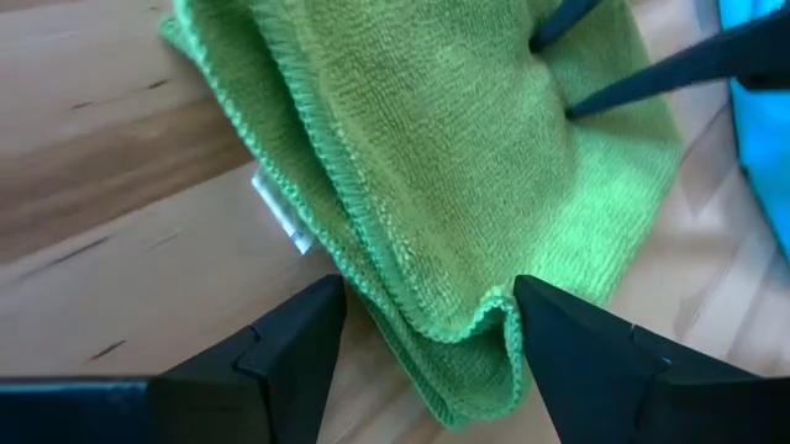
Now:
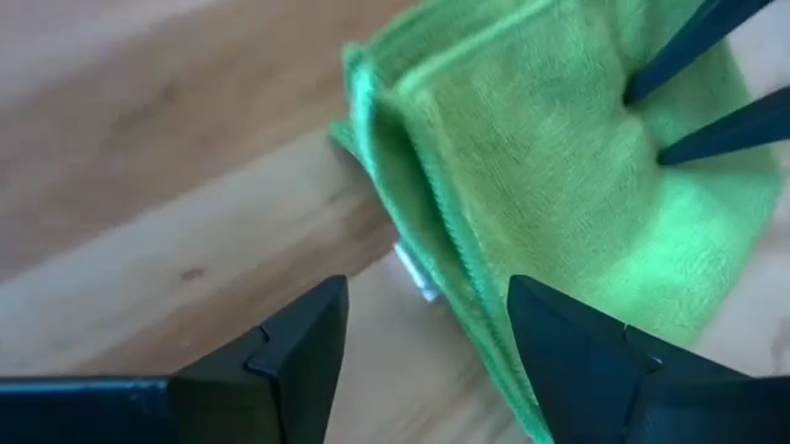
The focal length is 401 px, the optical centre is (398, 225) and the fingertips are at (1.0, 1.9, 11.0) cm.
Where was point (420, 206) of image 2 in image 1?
[277, 120]
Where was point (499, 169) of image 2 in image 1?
[388, 93]
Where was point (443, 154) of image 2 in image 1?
[311, 62]
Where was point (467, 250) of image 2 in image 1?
[343, 180]
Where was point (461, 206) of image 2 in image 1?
[336, 131]
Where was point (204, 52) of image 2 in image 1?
out of view
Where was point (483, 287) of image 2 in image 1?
[365, 227]
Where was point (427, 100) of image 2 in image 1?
out of view
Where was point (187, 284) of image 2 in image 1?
out of view
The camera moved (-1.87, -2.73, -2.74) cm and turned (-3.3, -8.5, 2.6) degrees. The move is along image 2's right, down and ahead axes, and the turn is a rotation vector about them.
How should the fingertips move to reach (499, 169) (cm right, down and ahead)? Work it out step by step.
Same point in image 1: (388, 93)
Lens distortion: small
Corrected for the turn = (388, 93) rotated by (3.3, 8.5, -2.6) degrees = (441, 65)
Parallax in y = 65 - 169 = -104 px
Pixels from centre = 65 - 225 = -160 px
Depth = (focal length · move down - pixels from centre · move ahead) / parallax = (401 · (-2.73) - (-160) · (-2.74)) / (-104) = (-1094.73 - 438.4) / (-104) = -1533.13 / (-104) = 14.7 cm
Right of the camera = (x - centre x) · depth / focal length = (499 - 398) · 14.7 / 401 = 3.7 cm
Down from the camera = (y - centre y) · depth / focal length = (169 - 225) · 14.7 / 401 = -2.1 cm
Offset = (right, down, depth) - fingertips = (3.7, -2.1, 14.7) - (1.0, 1.9, 11.0) = (2.7, -4.0, 3.7) cm
Between the fingers? no
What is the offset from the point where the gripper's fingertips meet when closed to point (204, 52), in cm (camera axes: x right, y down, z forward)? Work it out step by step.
Same point in image 1: out of view, so can't triangulate
Depth ≈ 10.8 cm
Right of the camera = (x - centre x) · depth / focal length = (204 - 398) · 10.8 / 401 = -5.2 cm
Down from the camera = (y - centre y) · depth / focal length = (52 - 225) · 10.8 / 401 = -4.7 cm
Offset = (right, down, depth) - fingertips = (-5.2, -4.7, 10.8) - (1.0, 1.9, 11.0) = (-6.2, -6.6, -0.2) cm
Between the fingers? no
